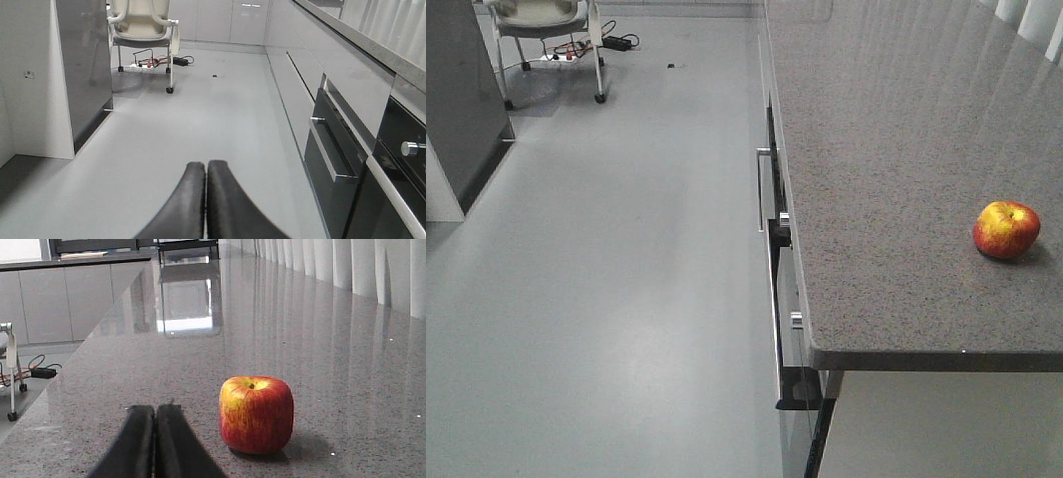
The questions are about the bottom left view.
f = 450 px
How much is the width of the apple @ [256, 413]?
0.06 meters
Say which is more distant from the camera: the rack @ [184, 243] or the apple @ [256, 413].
the rack
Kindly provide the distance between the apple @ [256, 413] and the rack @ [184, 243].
2.25 meters
